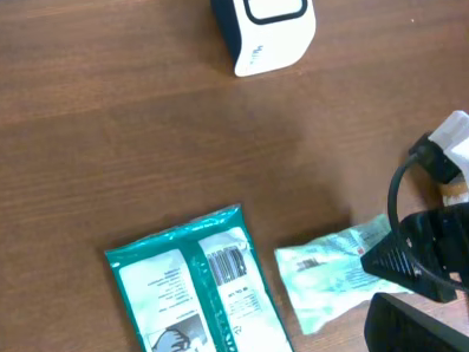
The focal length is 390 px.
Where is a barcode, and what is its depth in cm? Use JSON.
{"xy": [227, 259], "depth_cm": 36.9}
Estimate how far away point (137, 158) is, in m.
0.397
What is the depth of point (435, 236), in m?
0.287
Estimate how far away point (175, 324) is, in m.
0.340
